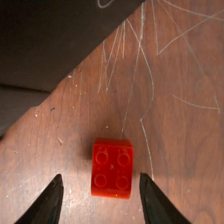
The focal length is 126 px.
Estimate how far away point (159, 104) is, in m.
0.115
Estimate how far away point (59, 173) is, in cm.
12.2
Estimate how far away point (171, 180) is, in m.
0.119
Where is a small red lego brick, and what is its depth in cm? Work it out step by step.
Position in the image: (111, 169)
Opposite edges: (92, 166), (132, 170)
Apparent size = √((132 - 92)² + (170 - 166)²) = 40 px
Actual size ≈ 3.2 cm
Depth = focal length · actual size / apparent size = 126 · 3.2 / 40 = 10.1 cm
